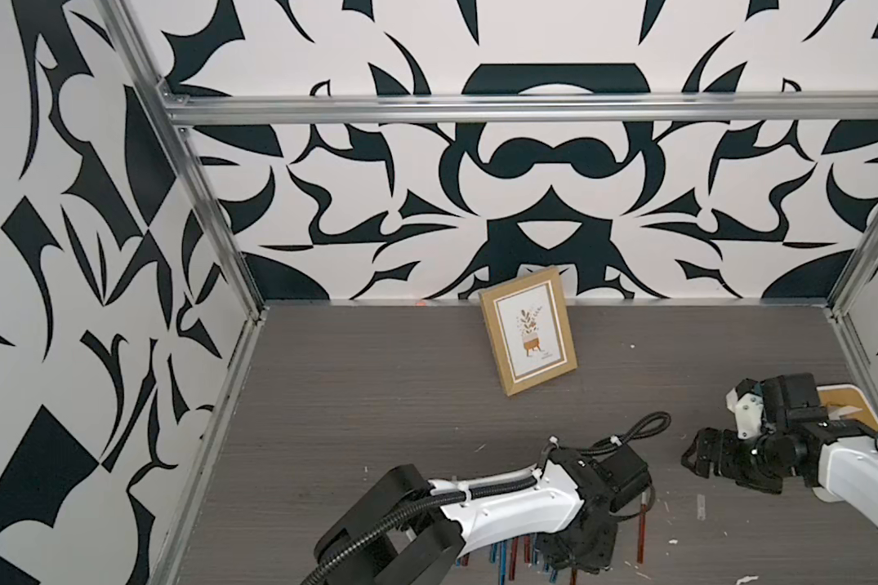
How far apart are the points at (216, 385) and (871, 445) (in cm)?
107.0
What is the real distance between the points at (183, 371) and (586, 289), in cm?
75.0
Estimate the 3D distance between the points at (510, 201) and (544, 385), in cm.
32.9
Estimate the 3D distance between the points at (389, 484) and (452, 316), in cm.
75.3
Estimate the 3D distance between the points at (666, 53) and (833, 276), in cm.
60.5
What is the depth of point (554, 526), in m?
0.635
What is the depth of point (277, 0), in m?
0.836
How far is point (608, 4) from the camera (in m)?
0.841
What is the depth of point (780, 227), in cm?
114.1
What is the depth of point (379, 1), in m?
0.825
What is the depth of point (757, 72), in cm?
92.0
